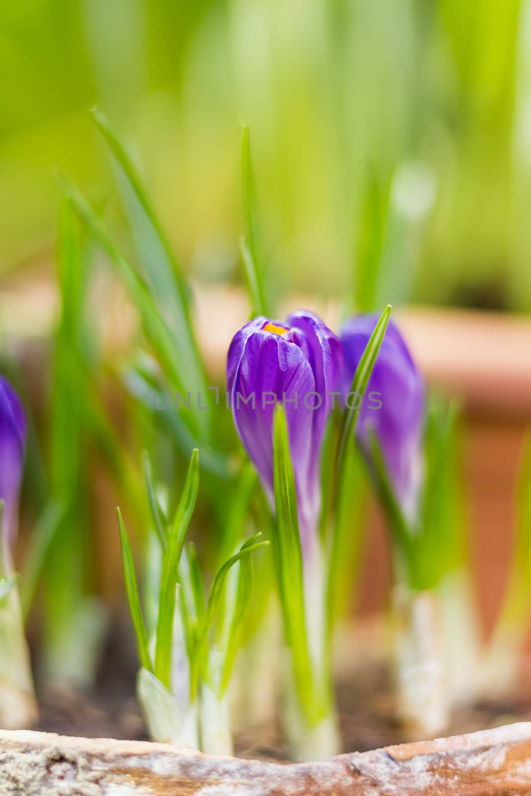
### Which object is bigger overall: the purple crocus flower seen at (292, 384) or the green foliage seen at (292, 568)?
the green foliage

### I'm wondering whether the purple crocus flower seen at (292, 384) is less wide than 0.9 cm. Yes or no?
no

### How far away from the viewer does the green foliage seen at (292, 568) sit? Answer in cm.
21.7 cm

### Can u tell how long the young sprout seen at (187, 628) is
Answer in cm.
5.7 cm

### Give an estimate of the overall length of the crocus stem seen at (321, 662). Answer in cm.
4.8 cm

